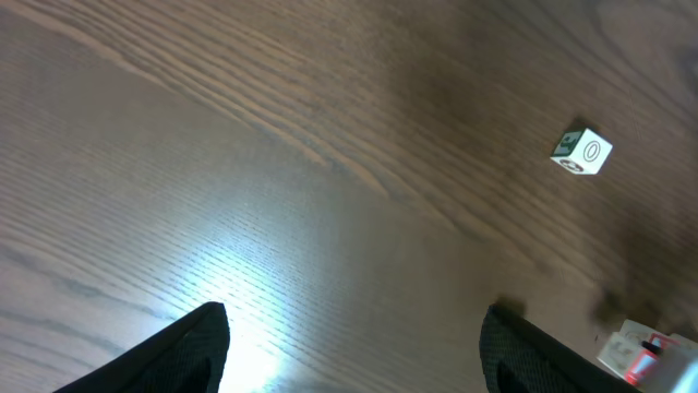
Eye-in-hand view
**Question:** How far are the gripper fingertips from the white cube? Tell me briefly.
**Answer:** Roughly 306 mm.

